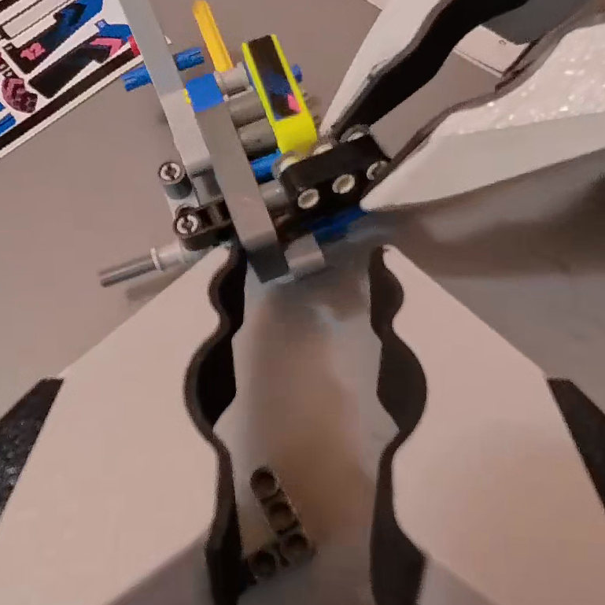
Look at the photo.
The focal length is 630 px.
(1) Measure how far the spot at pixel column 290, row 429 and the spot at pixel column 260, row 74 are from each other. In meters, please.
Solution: ~0.085 meters
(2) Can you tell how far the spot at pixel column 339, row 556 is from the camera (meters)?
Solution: ~0.147 meters
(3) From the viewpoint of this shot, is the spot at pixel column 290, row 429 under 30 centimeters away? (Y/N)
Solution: Y
